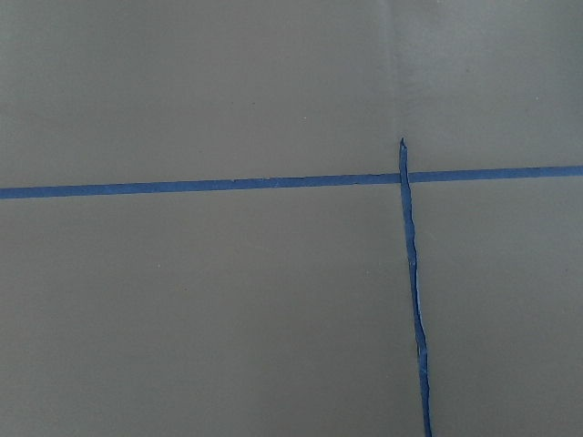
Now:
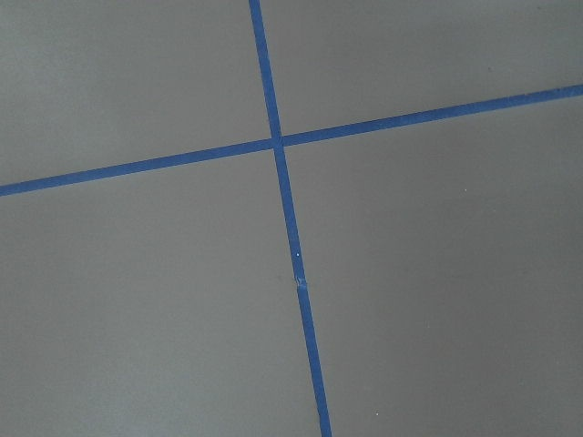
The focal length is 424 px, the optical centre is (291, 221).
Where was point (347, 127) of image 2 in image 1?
[52, 187]
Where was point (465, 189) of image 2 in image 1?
[159, 265]
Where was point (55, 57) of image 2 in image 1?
out of view
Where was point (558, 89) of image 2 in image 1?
[264, 179]
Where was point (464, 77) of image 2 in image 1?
[175, 156]
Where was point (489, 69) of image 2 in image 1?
[200, 152]
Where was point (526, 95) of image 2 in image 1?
[232, 180]
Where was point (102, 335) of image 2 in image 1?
out of view
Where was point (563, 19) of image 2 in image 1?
[276, 116]
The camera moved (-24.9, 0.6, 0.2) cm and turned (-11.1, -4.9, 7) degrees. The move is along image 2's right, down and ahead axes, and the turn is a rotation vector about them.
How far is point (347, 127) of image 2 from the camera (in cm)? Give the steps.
Same point in image 1: (52, 187)
Lens distortion: small
Corrected for the turn = (52, 187) rotated by (11.1, 4.9, -7) degrees = (85, 133)
Disparity in x = 85 − 347 = -262 px
Pixels from centre = 85 − 291 = -206 px
Depth = (focal length × move right − pixels from centre × move ahead) ÷ disparity = (424 × (-24.9) − (-206) × 0.2) ÷ (-262) = (-10557.6 − (-41.2)) ÷ (-262) = -10516.4 ÷ (-262) = 40.1 cm
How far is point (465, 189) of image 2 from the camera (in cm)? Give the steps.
Same point in image 1: (159, 265)
Lens distortion: small
Corrected for the turn = (159, 265) rotated by (11.1, 4.9, -7) degrees = (200, 196)
Disparity in x = 200 − 465 = -265 px
Pixels from centre = 200 − 291 = -91 px
Depth = (focal length × move right − pixels from centre × move ahead) ÷ disparity = (424 × (-24.9) − (-91) × 0.2) ÷ (-265) = (-10557.6 − (-18.2)) ÷ (-265) = -10539.4 ÷ (-265) = 39.8 cm
